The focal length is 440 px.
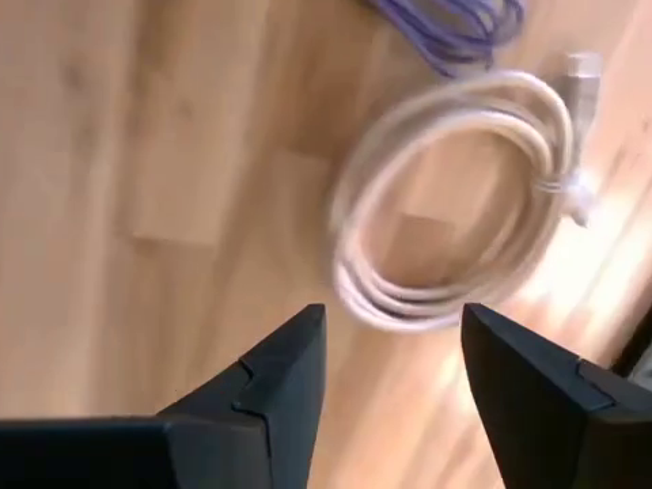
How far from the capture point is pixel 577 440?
5.8 centimetres

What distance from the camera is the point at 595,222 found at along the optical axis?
282mm

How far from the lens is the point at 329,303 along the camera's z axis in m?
0.243

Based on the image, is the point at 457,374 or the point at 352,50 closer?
the point at 352,50

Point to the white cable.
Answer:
(451,204)

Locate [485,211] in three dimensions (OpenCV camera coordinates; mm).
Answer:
(92, -19, 246)

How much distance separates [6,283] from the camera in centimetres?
18.4

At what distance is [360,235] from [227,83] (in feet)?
0.306

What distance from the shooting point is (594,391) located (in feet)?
0.197

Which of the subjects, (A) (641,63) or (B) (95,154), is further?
(A) (641,63)

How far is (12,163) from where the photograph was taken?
0.536 feet

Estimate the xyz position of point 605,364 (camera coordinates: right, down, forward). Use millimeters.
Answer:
(260, 112, 386)

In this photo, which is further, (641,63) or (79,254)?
(641,63)

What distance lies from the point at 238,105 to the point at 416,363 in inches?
8.01

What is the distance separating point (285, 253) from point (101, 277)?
81 millimetres

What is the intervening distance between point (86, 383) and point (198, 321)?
60mm

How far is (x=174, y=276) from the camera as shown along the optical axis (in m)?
0.205

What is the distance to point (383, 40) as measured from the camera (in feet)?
0.596
